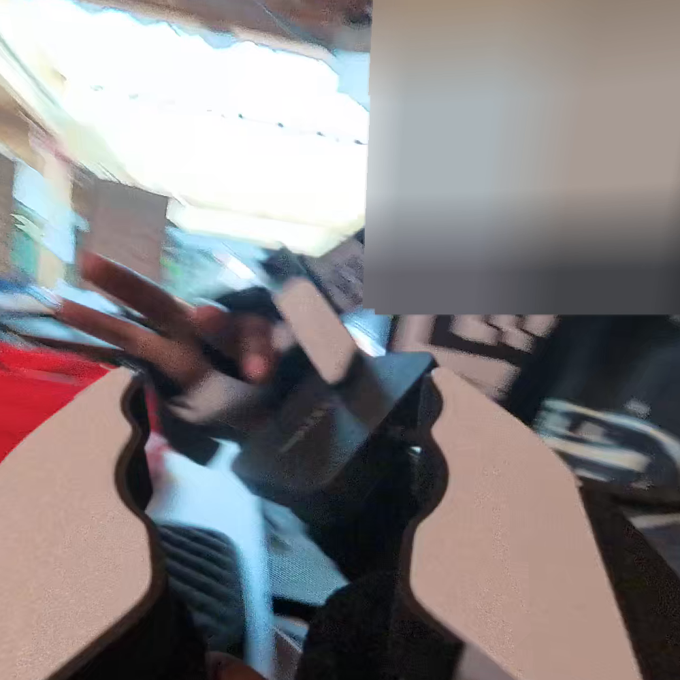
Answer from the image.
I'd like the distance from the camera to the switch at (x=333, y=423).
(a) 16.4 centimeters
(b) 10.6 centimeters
(a)
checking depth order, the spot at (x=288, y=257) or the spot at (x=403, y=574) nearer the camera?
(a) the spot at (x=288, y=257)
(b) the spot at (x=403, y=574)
(b)
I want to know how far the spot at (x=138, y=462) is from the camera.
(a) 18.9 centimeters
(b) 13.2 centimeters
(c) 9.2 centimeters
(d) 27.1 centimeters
(c)
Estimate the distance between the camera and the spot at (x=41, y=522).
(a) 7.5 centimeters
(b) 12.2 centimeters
(a)
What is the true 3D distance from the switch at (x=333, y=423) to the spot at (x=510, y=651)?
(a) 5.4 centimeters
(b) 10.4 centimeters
(b)
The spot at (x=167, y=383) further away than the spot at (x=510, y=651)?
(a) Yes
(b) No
(a)
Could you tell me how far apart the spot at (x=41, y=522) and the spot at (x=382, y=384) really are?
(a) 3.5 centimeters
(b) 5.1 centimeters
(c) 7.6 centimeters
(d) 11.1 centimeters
(d)
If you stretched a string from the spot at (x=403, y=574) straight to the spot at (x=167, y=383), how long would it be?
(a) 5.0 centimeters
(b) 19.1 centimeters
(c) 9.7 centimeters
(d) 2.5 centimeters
(b)
